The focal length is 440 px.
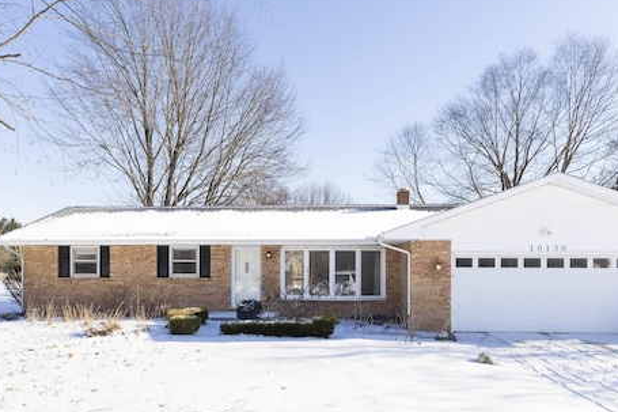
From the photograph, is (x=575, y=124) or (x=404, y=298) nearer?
(x=404, y=298)

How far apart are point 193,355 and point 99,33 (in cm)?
655

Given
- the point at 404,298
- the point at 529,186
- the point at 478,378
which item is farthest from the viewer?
the point at 404,298

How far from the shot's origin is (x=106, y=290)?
51.1 feet

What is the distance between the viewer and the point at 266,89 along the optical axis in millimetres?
26751

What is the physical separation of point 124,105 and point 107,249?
1175cm

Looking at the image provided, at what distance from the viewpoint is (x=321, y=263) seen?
1499 cm

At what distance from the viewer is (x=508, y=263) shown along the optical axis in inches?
466

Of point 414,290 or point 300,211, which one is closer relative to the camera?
point 414,290

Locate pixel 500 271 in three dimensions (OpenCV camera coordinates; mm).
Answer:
(5401, 1835, 11853)

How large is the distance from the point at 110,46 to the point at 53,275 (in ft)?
46.2

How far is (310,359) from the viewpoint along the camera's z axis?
851 centimetres

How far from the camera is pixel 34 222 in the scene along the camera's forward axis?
58.6ft

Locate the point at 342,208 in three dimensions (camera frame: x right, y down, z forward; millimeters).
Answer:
(1457, 138, 18390)

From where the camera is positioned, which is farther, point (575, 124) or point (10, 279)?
point (575, 124)

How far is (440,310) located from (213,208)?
1076cm

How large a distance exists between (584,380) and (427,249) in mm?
5616

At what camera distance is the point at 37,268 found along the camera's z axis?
1598cm

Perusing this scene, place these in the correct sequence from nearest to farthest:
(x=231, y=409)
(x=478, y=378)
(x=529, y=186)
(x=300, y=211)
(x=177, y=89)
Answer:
(x=231, y=409) → (x=478, y=378) → (x=529, y=186) → (x=300, y=211) → (x=177, y=89)

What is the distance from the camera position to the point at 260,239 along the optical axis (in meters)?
14.7

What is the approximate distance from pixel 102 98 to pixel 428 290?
970 cm

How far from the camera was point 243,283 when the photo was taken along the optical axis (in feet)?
50.5

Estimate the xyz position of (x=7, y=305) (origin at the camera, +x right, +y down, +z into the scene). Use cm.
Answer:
(-1218, 410, 1897)
